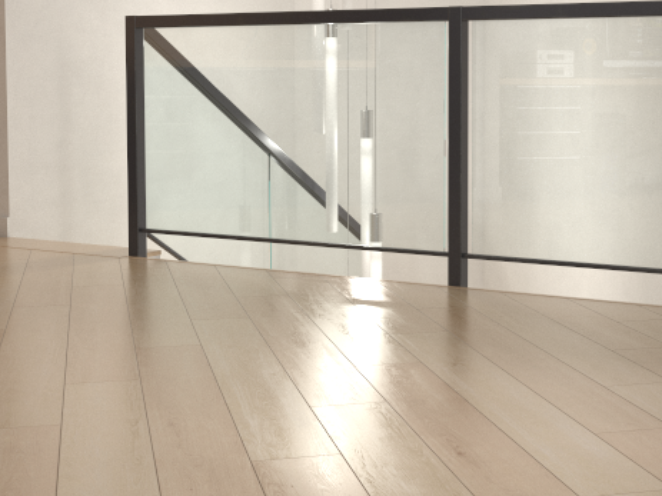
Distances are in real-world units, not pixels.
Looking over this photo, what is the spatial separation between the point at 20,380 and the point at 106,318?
32.3 inches

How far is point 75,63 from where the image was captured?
20.8ft

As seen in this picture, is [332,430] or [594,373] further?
[594,373]

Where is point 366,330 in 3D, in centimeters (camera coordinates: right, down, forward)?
(11, 24, 379)

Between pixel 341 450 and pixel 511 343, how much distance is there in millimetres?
1104

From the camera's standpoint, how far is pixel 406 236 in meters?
4.68

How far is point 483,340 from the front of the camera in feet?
11.9

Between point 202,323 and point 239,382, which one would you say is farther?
point 202,323

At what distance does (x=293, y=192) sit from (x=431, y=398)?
2.07 meters

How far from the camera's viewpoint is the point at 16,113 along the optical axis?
19.9 feet

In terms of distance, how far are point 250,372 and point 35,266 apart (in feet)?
6.99

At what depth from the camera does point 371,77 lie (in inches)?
184

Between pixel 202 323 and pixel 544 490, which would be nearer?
pixel 544 490

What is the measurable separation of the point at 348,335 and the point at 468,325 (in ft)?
1.26

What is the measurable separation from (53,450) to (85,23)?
13.4 feet

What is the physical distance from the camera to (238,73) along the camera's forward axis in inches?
198

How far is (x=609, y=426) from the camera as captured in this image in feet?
8.90

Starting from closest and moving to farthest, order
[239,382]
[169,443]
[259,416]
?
[169,443] < [259,416] < [239,382]

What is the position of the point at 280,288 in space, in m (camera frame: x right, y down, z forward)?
(-0.17, 0.14, 4.57)

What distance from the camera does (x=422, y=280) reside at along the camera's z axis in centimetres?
818

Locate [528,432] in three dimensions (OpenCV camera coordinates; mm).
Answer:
(418, 390, 2686)

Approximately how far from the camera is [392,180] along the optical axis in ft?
15.4

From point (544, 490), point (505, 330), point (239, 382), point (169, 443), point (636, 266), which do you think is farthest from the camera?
point (636, 266)
